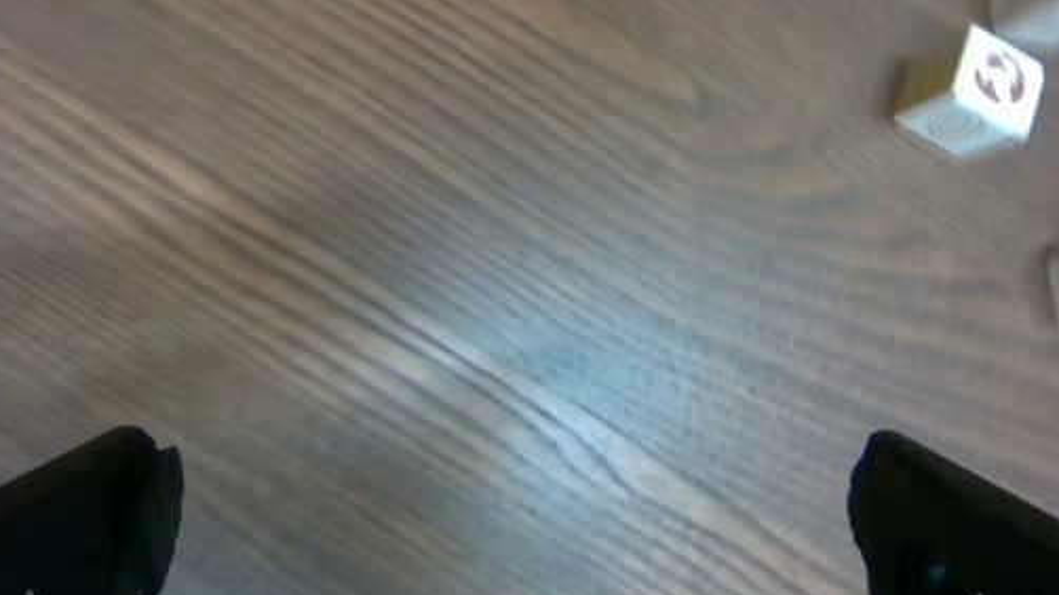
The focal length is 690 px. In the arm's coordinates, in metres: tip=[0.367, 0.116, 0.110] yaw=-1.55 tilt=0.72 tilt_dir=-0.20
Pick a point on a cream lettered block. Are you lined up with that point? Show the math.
Cream lettered block: pixel (969, 91)
Going straight down, the gripper lands at: (415, 429)
Offset right in the image ≈ 0.182 m
Offset up in the image ≈ 0.113 m
Image right, in the arm's axes = (cos(yaw), sin(yaw)) = (cos(-1.55), sin(-1.55)) = (0.021, -1.000)
Image up, in the arm's axes = (-sin(yaw), cos(yaw)) = (1.000, 0.021)
Move = offset right * image right + offset up * image up = 0.182 * (0.021, -1.000) + 0.113 * (1.000, 0.021) = (0.117, -0.180) m
Goal = tip + move = (0.367, 0.116) + (0.117, -0.180) = (0.484, -0.064) m
Length of the move = sqrt(0.117^2 + (-0.180)^2) = 0.215 m
Lined up (within 0.02 m)? 0.215 >= 0.02, so no
